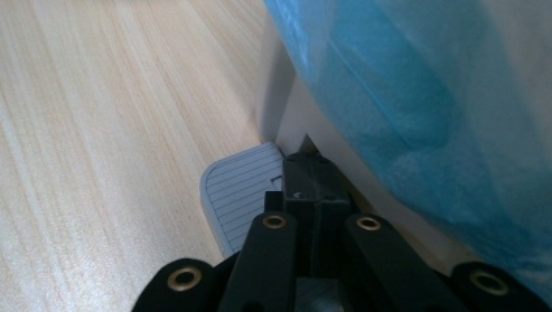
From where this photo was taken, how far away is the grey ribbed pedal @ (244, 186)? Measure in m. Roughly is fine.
0.11 metres

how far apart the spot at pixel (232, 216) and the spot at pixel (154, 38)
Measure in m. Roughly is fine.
0.12 metres

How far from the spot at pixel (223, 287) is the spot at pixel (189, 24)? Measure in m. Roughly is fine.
0.16 metres

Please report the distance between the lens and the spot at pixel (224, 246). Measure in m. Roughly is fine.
0.10 metres

